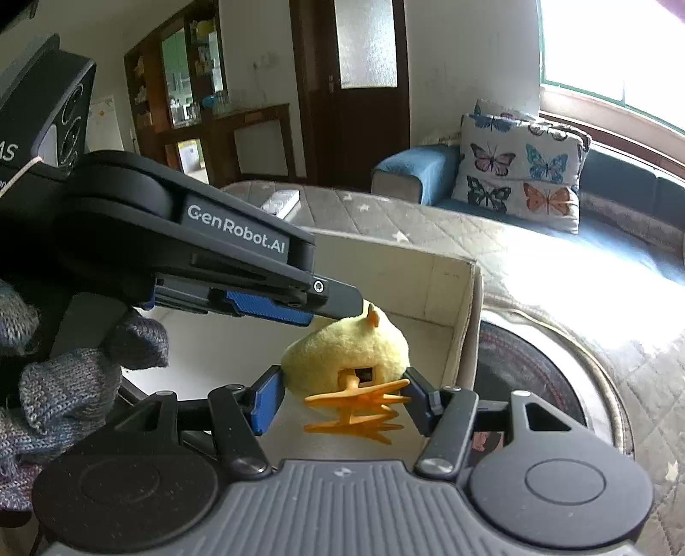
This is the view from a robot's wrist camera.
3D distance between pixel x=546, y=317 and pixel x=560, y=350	0.04 m
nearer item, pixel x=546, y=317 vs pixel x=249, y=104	Pixel x=546, y=317
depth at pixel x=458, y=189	1.31 m
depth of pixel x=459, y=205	1.28 m
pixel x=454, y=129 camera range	1.54 m
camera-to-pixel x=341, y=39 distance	1.78 m
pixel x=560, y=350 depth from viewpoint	0.23 m
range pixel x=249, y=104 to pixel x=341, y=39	0.92 m
